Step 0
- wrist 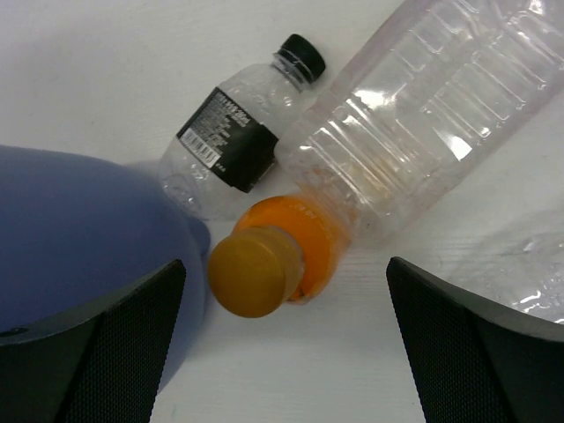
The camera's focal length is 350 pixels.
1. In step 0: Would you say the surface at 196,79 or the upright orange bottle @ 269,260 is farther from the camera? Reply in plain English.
In terms of distance to the camera, between the surface at 196,79 and the upright orange bottle @ 269,260 the larger belongs to the surface at 196,79.
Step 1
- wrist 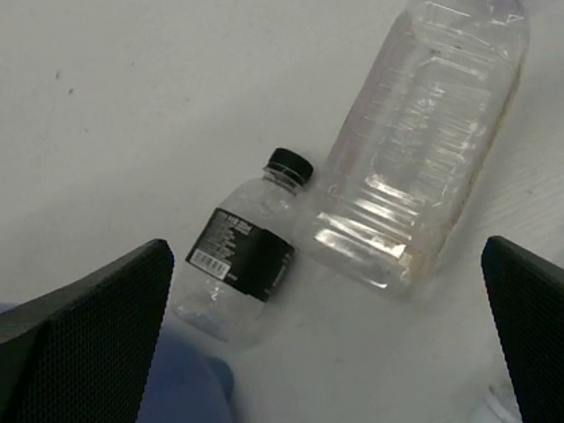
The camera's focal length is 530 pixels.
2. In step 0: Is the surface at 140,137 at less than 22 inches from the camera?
Yep.
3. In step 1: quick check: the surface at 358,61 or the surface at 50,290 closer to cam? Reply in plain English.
Weighing the surface at 358,61 against the surface at 50,290 for camera distance, the nearer is the surface at 358,61.
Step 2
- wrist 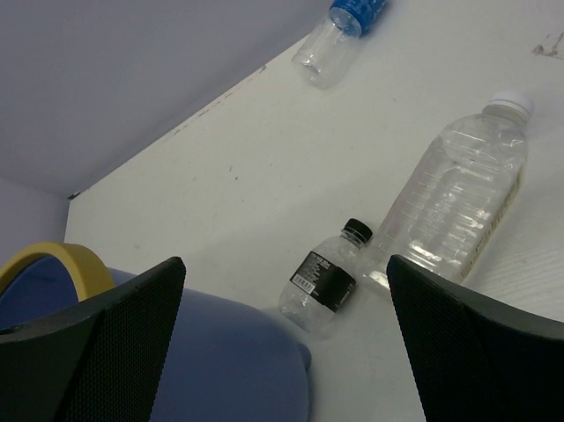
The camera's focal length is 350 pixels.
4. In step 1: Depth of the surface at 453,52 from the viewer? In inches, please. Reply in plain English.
The distance between the lens and the surface at 453,52 is 11.5 inches.
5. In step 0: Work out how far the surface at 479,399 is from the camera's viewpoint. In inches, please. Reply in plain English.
The range from the camera to the surface at 479,399 is 3.1 inches.
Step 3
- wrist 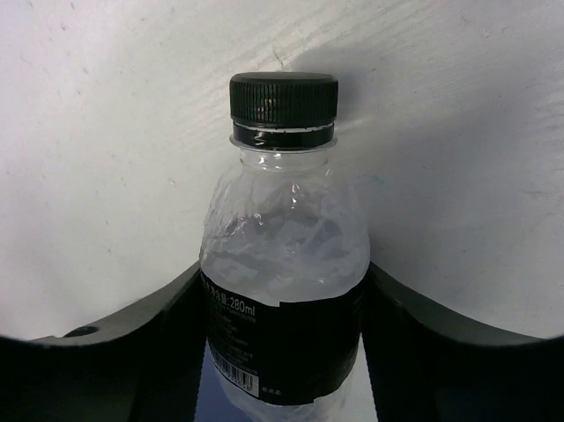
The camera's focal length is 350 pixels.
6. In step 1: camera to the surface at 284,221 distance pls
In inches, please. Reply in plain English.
In camera coordinates, the surface at 284,221 has a depth of 14.3 inches.
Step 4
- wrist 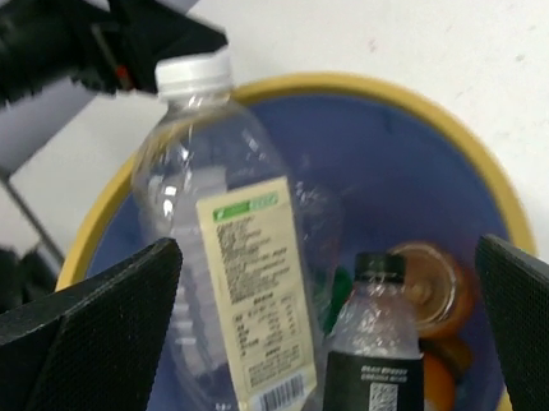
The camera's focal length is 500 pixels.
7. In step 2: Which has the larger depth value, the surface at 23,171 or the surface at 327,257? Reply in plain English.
Of the pair the surface at 23,171 and the surface at 327,257, the one farther out is the surface at 23,171.
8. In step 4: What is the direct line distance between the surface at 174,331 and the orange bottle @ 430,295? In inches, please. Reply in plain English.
The orange bottle @ 430,295 lies at a distance from the surface at 174,331 of about 6.4 inches.
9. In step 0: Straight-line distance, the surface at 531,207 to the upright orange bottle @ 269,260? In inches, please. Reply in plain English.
Between the surface at 531,207 and the upright orange bottle @ 269,260, the distance is 7.0 inches.
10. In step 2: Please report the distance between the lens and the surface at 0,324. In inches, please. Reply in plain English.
Relative to the camera, the surface at 0,324 sits at a depth of 12.0 inches.
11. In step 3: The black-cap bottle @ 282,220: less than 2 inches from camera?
Nope.
